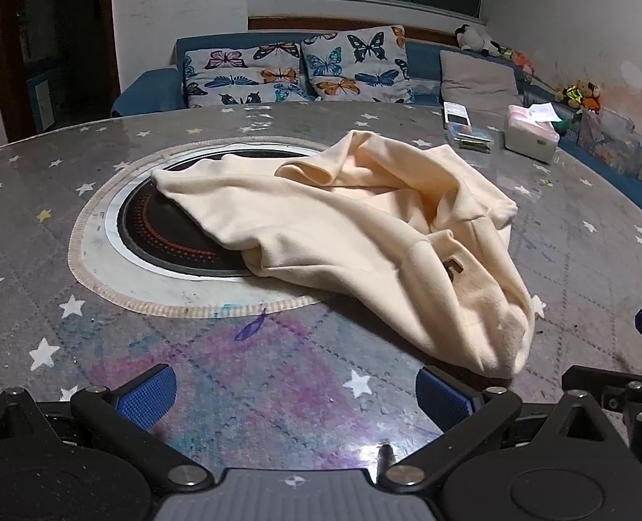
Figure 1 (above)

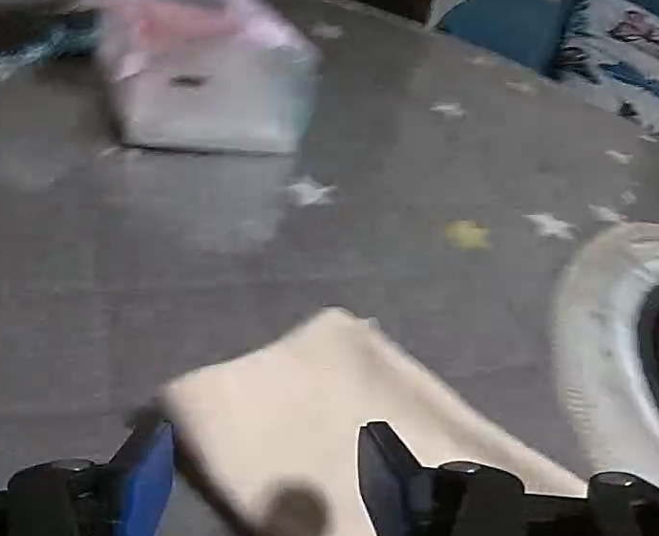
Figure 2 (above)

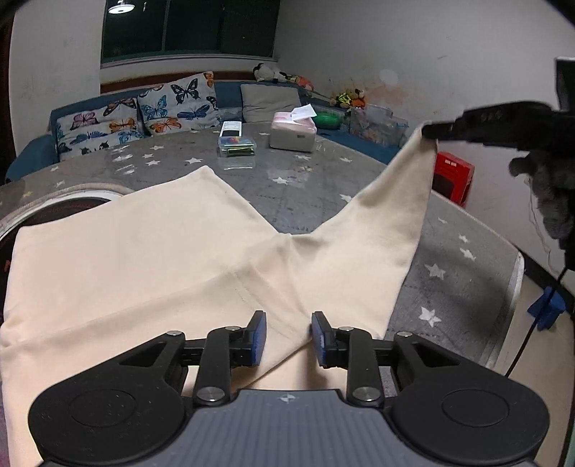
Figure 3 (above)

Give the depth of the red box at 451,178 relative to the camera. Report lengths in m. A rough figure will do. 1.50
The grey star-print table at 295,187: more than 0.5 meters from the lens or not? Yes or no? No.
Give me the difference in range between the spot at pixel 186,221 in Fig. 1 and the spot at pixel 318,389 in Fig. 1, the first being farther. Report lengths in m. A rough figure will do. 0.13
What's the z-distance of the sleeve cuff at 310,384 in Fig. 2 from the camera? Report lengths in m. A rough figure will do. 0.21
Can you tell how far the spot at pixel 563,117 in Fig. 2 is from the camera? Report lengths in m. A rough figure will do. 0.53
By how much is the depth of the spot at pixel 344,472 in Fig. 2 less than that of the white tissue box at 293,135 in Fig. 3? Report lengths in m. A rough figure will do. 0.29
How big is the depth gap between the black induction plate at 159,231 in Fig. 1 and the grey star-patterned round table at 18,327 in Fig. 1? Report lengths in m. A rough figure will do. 0.10
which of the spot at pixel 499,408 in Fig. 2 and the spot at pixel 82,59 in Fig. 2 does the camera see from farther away spot at pixel 82,59 in Fig. 2
